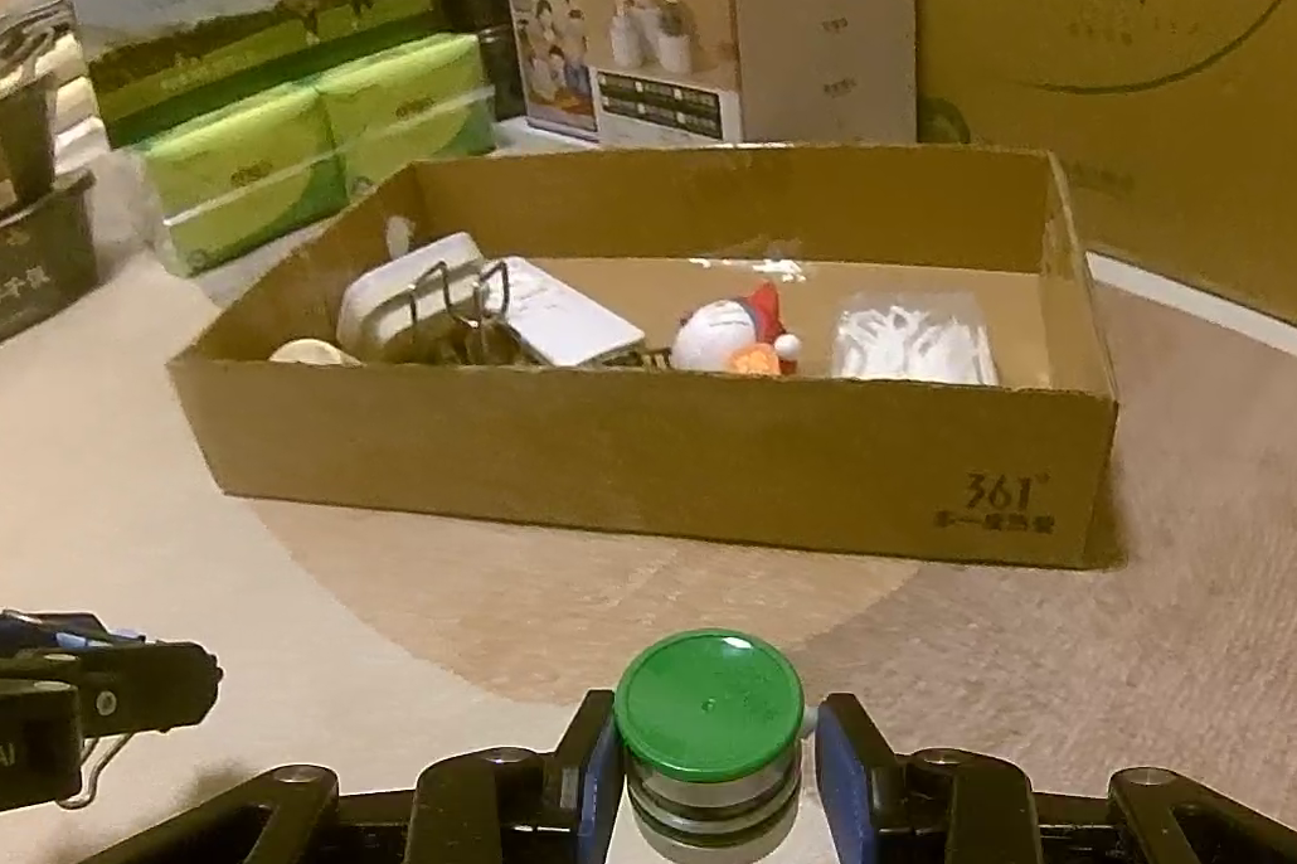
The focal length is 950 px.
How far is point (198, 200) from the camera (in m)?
0.54
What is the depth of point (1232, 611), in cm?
26.6
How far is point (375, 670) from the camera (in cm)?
27.8
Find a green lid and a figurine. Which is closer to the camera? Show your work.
Green lid: at (712, 707), depth ≈ 13.2 cm
Figurine: at (725, 338), depth ≈ 33.5 cm
Compare the depths: 13.2 < 33.5
Closer to the camera: green lid
